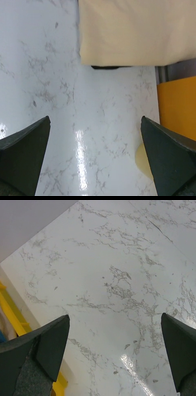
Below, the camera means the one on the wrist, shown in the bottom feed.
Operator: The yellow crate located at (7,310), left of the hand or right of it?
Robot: left
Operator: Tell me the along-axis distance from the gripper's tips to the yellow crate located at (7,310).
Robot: 11.9 centimeters
